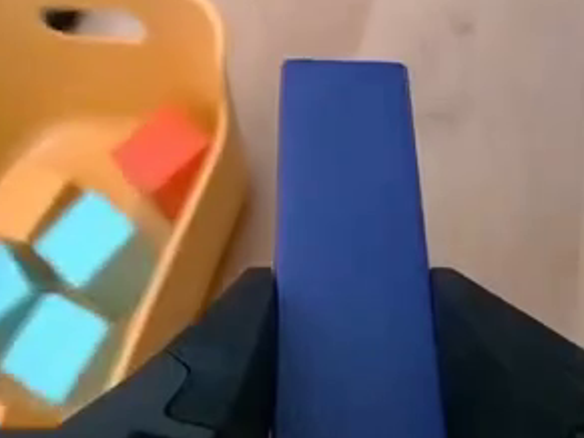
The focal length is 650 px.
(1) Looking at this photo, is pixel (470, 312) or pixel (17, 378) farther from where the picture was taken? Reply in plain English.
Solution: Pixel (17, 378) is further away.
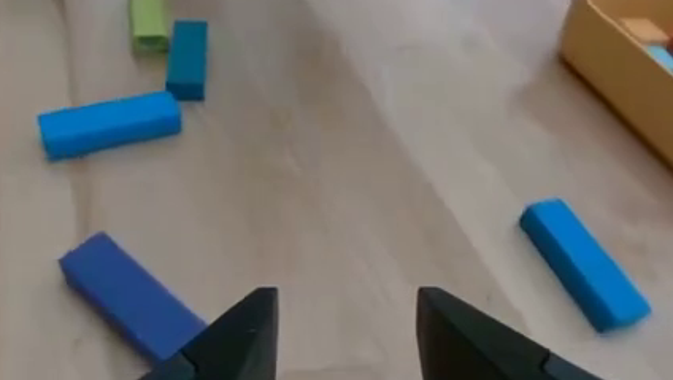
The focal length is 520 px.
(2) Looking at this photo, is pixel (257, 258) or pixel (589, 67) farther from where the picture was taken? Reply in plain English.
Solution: Pixel (589, 67) is further away.
